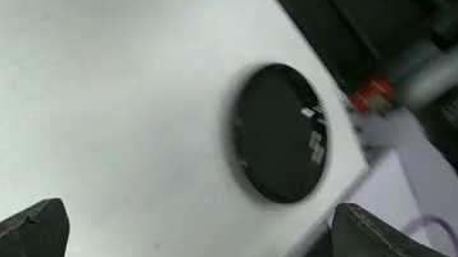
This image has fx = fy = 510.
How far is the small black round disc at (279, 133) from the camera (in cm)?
54.7
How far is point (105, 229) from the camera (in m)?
0.403
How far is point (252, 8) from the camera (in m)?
0.548
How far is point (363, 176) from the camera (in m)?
0.662
